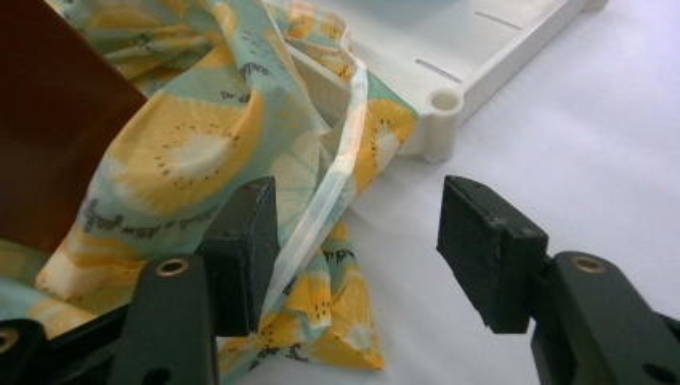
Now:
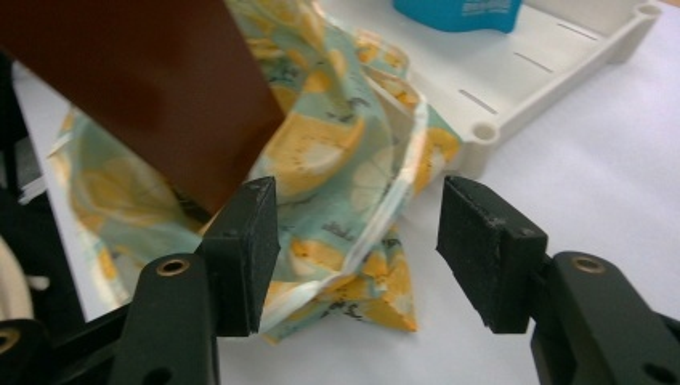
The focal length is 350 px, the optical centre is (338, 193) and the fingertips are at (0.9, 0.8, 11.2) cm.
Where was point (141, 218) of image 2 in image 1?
out of view
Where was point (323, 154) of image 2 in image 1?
[203, 149]
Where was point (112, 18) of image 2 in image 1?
out of view
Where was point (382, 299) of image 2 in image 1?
[330, 334]
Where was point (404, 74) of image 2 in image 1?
[341, 42]
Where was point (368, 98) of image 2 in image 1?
[269, 64]
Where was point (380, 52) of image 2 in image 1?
[316, 23]
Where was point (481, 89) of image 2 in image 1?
[438, 54]
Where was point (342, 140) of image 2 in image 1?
[232, 125]
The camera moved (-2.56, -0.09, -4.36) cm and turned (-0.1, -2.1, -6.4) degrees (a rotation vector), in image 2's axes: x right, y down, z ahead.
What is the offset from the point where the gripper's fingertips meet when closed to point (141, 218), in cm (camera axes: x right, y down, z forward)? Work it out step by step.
Same point in image 1: out of view, so can't triangulate
Estimated depth ≈ 14.3 cm
Right of the camera = (x - centre x) × depth / focal length = (141 - 338) × 14.3 / 350 = -8.0 cm
Down from the camera = (y - centre y) × depth / focal length = (218 - 193) × 14.3 / 350 = 1.0 cm
From the fingertips = (right, down, depth) - fingertips = (-8.0, 1.0, 14.3) - (0.9, 0.8, 11.2) = (-8.9, 0.2, 3.1) cm
Between the fingers? no
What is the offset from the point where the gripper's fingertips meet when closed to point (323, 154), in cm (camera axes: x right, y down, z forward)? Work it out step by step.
Same point in image 1: (203, 149)
Lens distortion: small
With the camera's turn undone = (203, 149) rotated by (0.1, 2.1, 6.4) degrees = (223, 135)
Shift in x = 223 - 323 = -100 px
Pixels from centre = 223 - 338 = -115 px
Depth = (focal length × move right - pixels from centre × move ahead) / shift = (350 × (-2.56) - (-115) × (-4.36)) / (-100) = (-896 - 501.4) / (-100) = -1397.4 / (-100) = 14.0 cm
Right of the camera = (x - centre x) × depth / focal length = (323 - 338) × 14.0 / 350 = -0.6 cm
Down from the camera = (y - centre y) × depth / focal length = (154 - 193) × 14.0 / 350 = -1.6 cm
From the fingertips = (right, down, depth) - fingertips = (-0.6, -1.6, 14.0) - (0.9, 0.8, 11.2) = (-1.5, -2.4, 2.8) cm
Between the fingers? no
